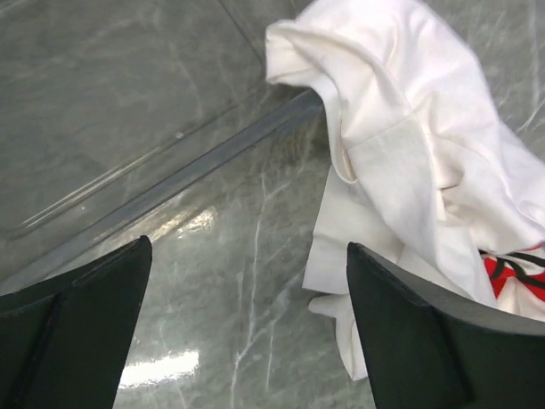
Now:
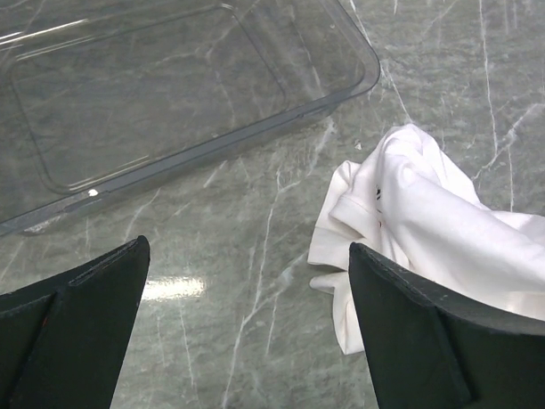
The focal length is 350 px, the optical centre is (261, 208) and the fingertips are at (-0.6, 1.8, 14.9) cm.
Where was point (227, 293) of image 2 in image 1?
[217, 329]
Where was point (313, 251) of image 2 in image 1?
[311, 272]
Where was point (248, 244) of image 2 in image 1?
[235, 269]
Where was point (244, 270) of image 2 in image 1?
[233, 300]
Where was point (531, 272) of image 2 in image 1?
out of view
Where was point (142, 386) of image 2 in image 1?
out of view
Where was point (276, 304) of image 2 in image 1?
[273, 333]
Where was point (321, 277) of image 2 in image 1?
[321, 299]
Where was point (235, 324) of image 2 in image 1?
[229, 362]
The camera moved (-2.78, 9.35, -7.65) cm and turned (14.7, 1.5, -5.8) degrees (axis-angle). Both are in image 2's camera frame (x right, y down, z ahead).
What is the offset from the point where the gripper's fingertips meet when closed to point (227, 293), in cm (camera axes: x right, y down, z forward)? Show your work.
In image 1: (217, 329)
Lens distortion: small
Without the rotation = (217, 329) rotated by (-14.7, -1.5, 5.8) degrees = (182, 436)
Shift in y = 436 - 293 = 143 px
Pixels from centre = 436 - 208 = 228 px
Depth = (focal length * move down - pixels from centre * move ahead) / shift = (350 * 9.35 - 228 * (-7.65)) / 143 = (3272.5 - (-1744.2)) / 143 = 5016.7 / 143 = 35.1 cm
Right of the camera = (x - centre x) * depth / focal length = (227 - 261) * 35.1 / 350 = -3.4 cm
Down from the camera = (y - centre y) * depth / focal length = (293 - 208) * 35.1 / 350 = 8.5 cm
From the fingertips = (right, down, depth) - fingertips = (-3.4, 8.5, 35.1) - (-0.6, 1.8, 14.9) = (-2.8, 6.7, 20.2) cm
Between the fingers? no
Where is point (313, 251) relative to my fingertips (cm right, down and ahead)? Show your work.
In image 1: (311, 272)
Lens distortion: small
Without the rotation = (311, 272) rotated by (-14.7, -1.5, 5.8) degrees = (294, 376)
Shift in y = 376 - 251 = 125 px
Pixels from centre = 376 - 208 = 168 px
Depth = (focal length * move down - pixels from centre * move ahead) / shift = (350 * 9.35 - 168 * (-7.65)) / 125 = (3272.5 - (-1285.2)) / 125 = 4557.7 / 125 = 36.5 cm
Right of the camera = (x - centre x) * depth / focal length = (313 - 261) * 36.5 / 350 = 5.4 cm
Down from the camera = (y - centre y) * depth / focal length = (251 - 208) * 36.5 / 350 = 4.5 cm
From the fingertips = (right, down, depth) - fingertips = (5.4, 4.5, 36.5) - (-0.6, 1.8, 14.9) = (6.0, 2.7, 21.6) cm
Between the fingers? no
